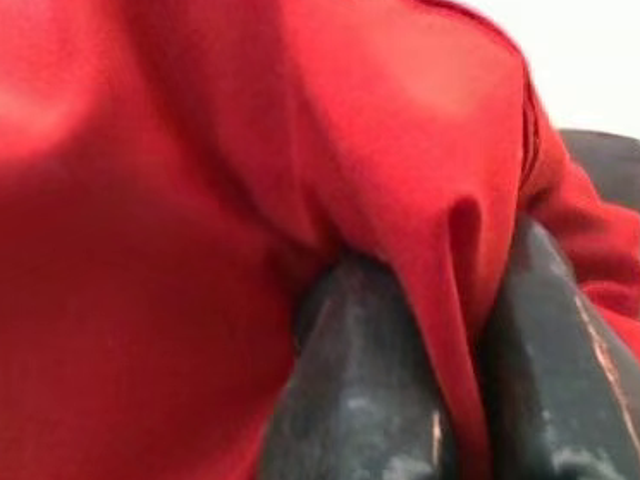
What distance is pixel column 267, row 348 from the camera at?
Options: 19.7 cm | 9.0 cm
9.0 cm
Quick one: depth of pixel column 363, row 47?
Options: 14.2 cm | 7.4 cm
7.4 cm
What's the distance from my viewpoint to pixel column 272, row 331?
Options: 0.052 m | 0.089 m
0.089 m
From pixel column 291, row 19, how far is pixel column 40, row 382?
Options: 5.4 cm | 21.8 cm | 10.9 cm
5.4 cm
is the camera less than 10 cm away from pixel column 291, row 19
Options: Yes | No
Yes
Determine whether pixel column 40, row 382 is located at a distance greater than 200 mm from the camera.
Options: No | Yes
No
